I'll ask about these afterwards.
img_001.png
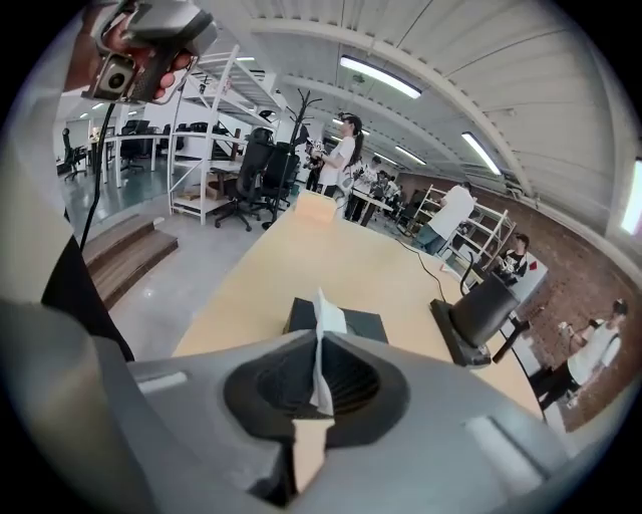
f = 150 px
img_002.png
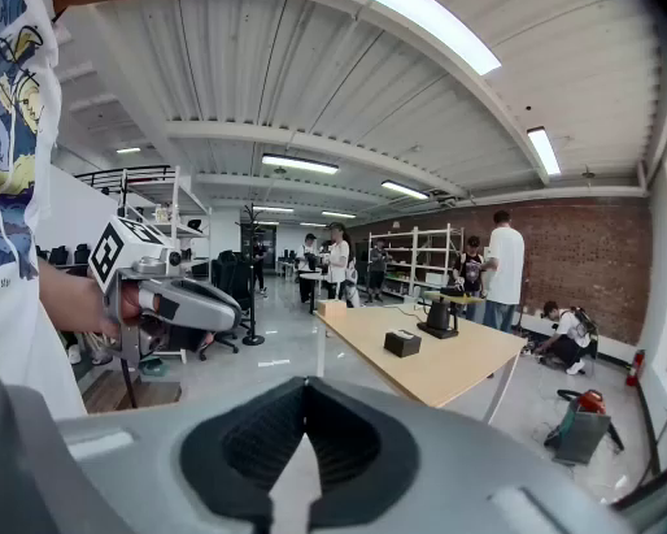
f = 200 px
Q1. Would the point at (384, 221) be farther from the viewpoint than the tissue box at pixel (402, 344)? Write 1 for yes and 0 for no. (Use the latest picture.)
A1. 1

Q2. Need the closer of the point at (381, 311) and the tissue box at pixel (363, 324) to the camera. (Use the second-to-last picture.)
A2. The tissue box at pixel (363, 324).

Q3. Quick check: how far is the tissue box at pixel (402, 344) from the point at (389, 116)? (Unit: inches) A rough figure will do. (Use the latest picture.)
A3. 101 inches.

